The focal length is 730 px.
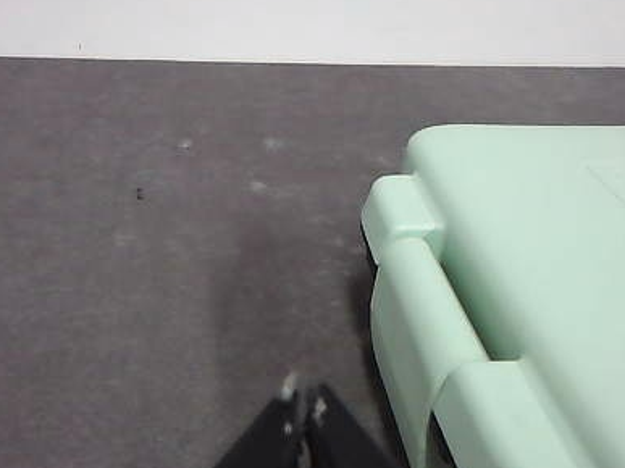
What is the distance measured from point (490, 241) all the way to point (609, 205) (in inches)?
2.37

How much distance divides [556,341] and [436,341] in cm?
3.8

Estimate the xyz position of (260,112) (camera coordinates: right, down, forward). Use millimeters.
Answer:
(-42, -99, 592)

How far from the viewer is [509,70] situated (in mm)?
732

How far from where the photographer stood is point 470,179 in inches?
11.82

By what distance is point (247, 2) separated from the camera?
0.678 m

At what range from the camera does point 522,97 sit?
26.14 inches

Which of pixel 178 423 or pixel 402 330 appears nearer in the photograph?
pixel 402 330

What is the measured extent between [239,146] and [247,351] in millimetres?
231

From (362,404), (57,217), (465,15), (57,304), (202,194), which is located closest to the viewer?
(362,404)

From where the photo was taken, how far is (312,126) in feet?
1.876

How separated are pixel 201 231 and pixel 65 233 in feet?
0.245

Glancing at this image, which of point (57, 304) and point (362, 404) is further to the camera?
point (57, 304)

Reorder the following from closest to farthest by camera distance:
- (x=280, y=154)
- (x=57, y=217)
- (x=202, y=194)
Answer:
(x=57, y=217) < (x=202, y=194) < (x=280, y=154)

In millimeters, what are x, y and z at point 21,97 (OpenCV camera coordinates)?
(-232, -109, 585)

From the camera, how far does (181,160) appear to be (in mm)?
502

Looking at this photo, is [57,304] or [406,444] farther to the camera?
[57,304]

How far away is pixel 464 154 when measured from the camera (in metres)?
0.323

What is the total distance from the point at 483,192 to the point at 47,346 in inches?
7.86

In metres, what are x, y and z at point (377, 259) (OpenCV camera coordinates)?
(0.026, 0.010, 0.296)

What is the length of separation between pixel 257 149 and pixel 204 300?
0.190m

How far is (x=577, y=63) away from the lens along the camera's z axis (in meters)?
0.759

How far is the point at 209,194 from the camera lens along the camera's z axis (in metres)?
0.462
